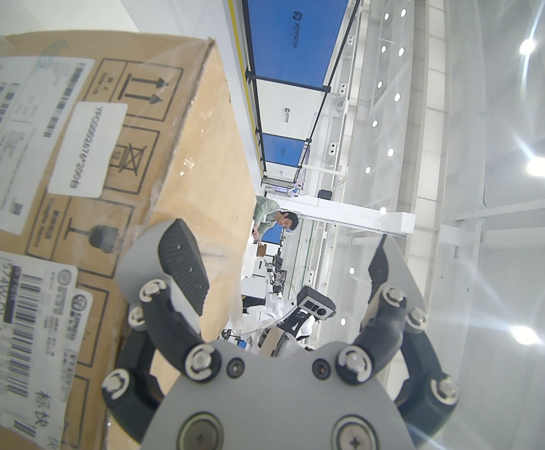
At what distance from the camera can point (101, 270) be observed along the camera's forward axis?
0.084m

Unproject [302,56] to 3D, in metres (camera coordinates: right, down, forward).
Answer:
(0.264, -1.915, 2.237)

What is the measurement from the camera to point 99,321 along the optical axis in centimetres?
8.1

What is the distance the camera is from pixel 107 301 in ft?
0.271

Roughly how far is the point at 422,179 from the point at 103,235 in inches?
227.89

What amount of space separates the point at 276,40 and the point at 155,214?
2.852 m

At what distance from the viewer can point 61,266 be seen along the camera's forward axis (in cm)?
8.3

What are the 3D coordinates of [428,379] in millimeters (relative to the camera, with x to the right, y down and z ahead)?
(50, 51, 63)

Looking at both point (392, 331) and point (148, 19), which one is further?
point (148, 19)

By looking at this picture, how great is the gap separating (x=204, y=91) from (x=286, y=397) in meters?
0.138

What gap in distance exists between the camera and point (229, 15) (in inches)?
70.27

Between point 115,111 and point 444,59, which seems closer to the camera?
point 115,111

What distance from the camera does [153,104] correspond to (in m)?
0.097

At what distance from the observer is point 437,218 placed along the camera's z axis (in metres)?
4.651

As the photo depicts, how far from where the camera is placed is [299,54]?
2.235 meters

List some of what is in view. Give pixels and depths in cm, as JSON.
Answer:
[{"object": "box", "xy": [84, 140], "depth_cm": 9.2}]

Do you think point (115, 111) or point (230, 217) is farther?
point (230, 217)

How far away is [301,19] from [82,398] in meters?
2.725
